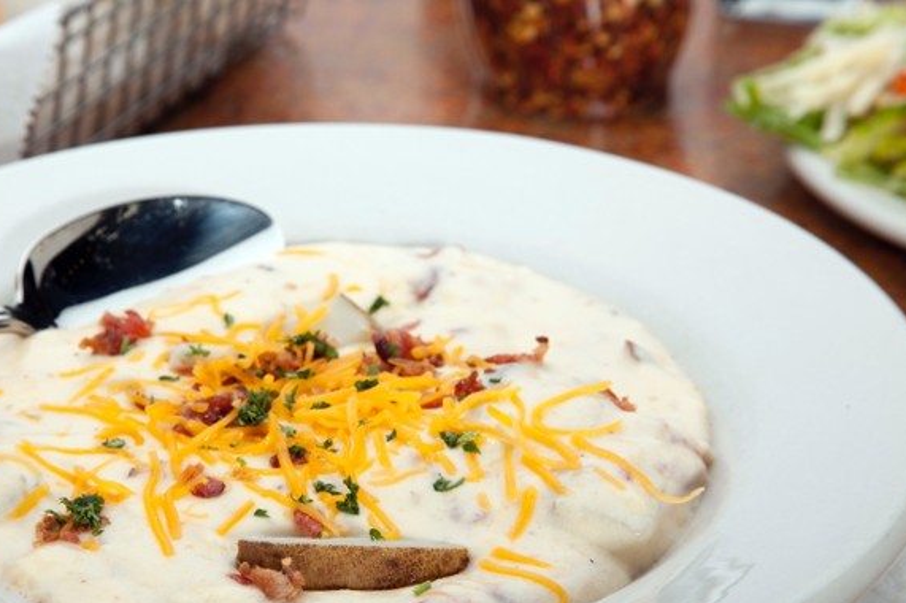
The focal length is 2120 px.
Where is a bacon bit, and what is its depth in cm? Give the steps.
Pixel: (118, 334)
Opposite edges: (81, 348), (151, 321)
Span in the image = sqrt((151 - 81)^2 + (348 - 321)^2) = 75 px
Real span: about 1.8 cm
Distance from the camera = focal length * real span / span in the image = 2120 * 1.8 / 75 = 50.9 cm
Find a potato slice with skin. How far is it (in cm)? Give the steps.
Pixel: (356, 560)
Opposite edges: (238, 556), (467, 565)
Span in the image = sqrt((467 - 238)^2 + (565 - 556)^2) = 229 px
Real span: about 4.6 cm
Distance from the camera = focal length * real span / span in the image = 2120 * 4.6 / 229 = 42.6 cm
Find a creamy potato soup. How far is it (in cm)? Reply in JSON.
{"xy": [318, 453], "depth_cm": 45.7}
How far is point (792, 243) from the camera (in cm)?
54.2
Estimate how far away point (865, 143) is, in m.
0.667
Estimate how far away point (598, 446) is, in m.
0.468
